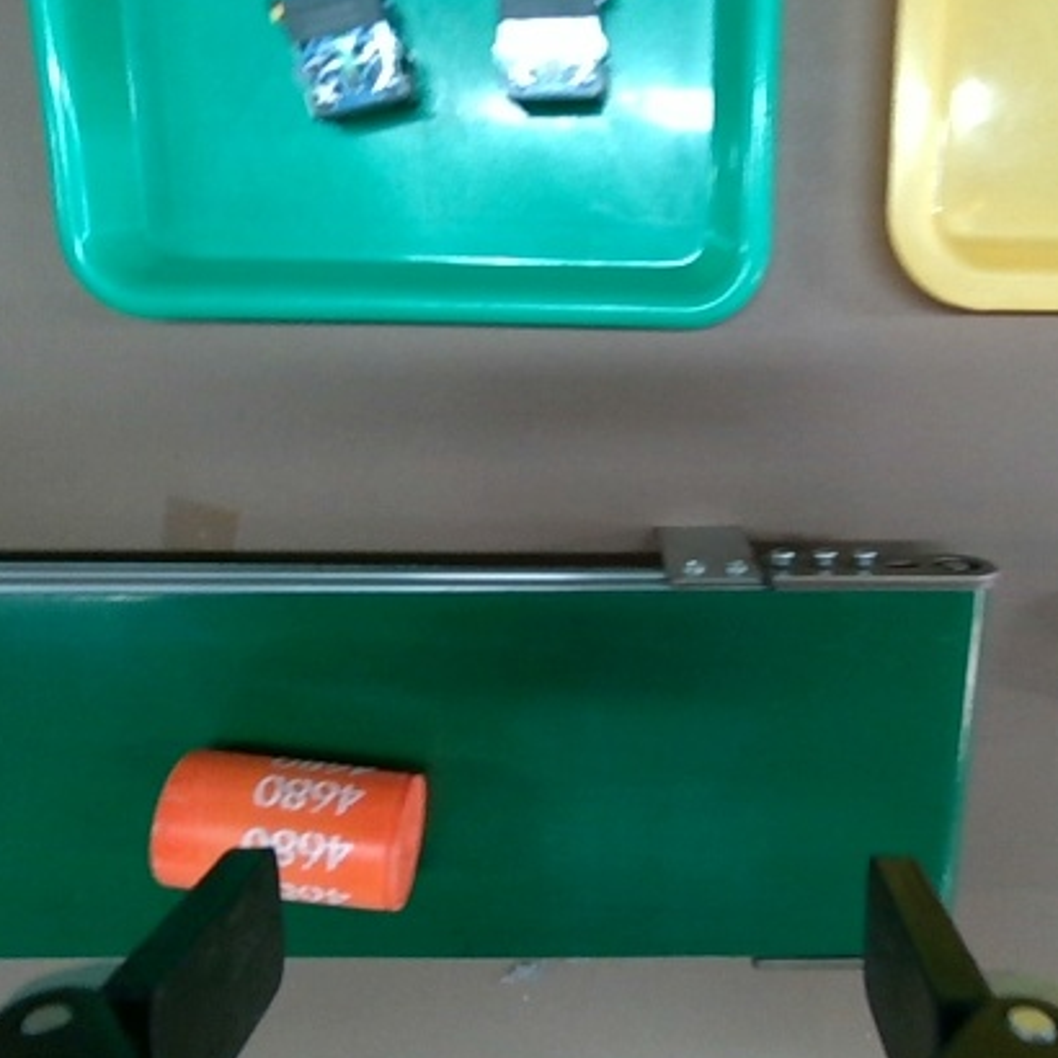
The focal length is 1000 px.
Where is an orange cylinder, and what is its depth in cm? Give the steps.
Location: (341, 824)
Edge pixels: (156, 813), (420, 844)
Apparent size = √((420 − 156)² + (844 − 813)²) = 266 px
Real size ≈ 8.8 cm
Distance from the camera = focal length × real size ÷ apparent size = 1000 × 8.8 ÷ 266 = 33.1 cm
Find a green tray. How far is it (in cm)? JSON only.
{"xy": [210, 205], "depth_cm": 36.9}
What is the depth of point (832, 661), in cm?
35.1
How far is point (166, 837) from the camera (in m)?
0.33
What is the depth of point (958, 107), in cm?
36.2
